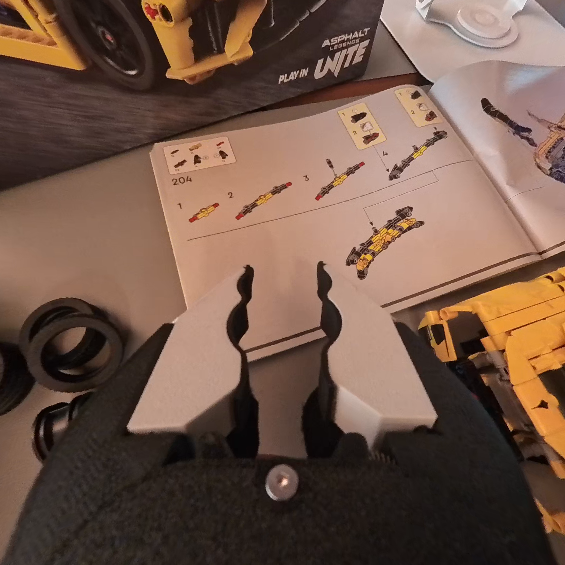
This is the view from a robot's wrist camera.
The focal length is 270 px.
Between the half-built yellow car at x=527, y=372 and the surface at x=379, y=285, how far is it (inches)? 3.7
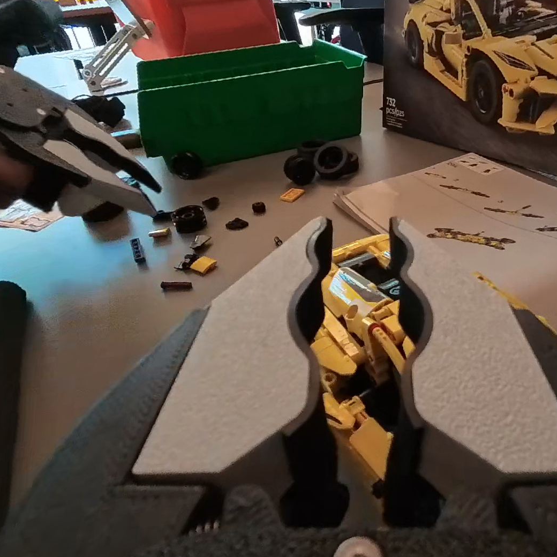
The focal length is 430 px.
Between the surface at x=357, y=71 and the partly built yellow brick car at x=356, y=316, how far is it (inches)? 17.4
